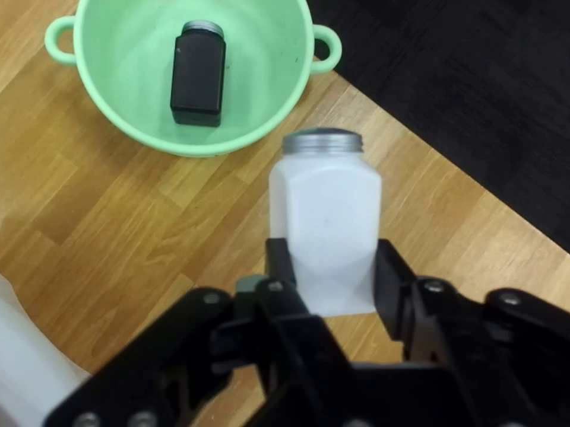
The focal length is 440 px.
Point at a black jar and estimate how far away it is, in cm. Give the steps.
Location: (198, 74)
Edge pixels: (173, 71), (224, 75)
Apparent size = √((224 − 173)² + (75 − 71)²) = 51 px
Actual size ≈ 3.5 cm
Distance from the camera = focal length × actual size ÷ apparent size = 440 × 3.5 ÷ 51 = 30.2 cm
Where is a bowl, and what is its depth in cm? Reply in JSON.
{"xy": [258, 88], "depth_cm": 34.1}
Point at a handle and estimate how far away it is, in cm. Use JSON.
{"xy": [51, 41], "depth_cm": 28.8}
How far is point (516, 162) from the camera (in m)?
1.203
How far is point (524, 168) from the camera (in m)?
1.204
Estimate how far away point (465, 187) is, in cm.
34.9
